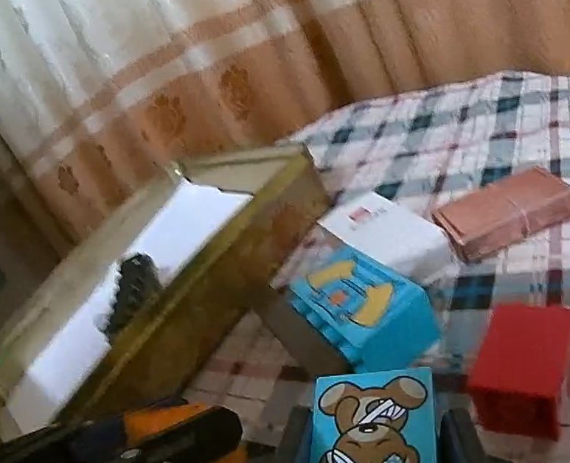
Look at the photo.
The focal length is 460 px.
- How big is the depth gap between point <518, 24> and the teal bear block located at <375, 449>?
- About 28.5 centimetres
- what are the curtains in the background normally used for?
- they're used to cover a window and block out light.
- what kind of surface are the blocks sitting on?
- they're on a surface covered with a plaid cloth.
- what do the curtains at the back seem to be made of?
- they look like they're made of fabric.
